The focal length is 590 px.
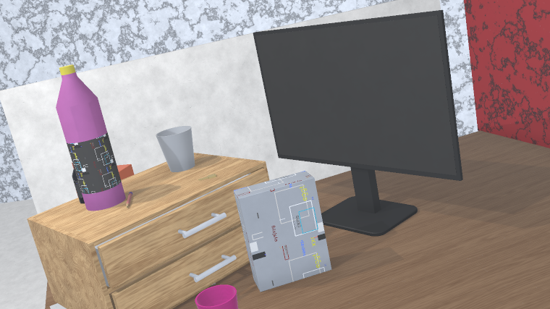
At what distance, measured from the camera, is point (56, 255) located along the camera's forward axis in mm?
1257

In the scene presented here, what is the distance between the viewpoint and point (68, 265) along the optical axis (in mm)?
1221

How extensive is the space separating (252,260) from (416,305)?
13.24 inches

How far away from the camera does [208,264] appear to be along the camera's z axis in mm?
1277

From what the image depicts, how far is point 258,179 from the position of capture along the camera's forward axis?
1.357 meters

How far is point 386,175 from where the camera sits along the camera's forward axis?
1748 millimetres

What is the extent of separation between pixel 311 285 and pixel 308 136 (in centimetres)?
45.6

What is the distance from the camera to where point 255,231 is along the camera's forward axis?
119.6 centimetres

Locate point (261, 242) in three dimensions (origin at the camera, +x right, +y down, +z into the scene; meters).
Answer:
(-0.027, 0.178, 1.205)

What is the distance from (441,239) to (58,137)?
43.46 inches

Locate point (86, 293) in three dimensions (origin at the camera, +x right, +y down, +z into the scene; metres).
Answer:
(-0.382, 0.281, 1.196)

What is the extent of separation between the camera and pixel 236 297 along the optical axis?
3.448 feet

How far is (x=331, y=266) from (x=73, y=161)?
23.39 inches

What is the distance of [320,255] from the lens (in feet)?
4.092

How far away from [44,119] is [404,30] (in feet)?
3.456

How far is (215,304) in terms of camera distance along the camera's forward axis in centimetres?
109.4

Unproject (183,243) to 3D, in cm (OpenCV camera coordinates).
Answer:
(-19.0, 18.5, 122.7)

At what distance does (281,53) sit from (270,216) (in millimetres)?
501
